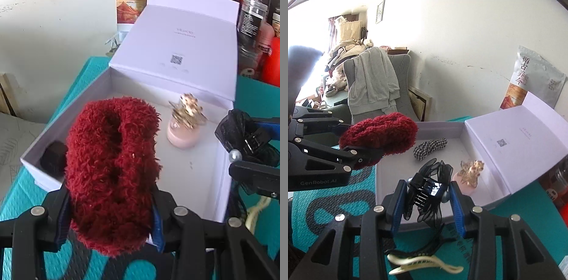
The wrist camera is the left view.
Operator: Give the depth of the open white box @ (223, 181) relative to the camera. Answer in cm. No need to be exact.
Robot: Roughly 21 cm.
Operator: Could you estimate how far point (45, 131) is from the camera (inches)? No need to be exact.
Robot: Roughly 8 in.
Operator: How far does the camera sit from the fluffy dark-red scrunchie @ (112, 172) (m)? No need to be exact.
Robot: Roughly 0.10 m.
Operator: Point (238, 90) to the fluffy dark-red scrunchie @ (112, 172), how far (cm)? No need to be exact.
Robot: Roughly 37 cm.
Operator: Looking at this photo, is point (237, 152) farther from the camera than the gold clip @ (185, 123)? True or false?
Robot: False.
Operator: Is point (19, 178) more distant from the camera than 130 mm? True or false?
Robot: True.
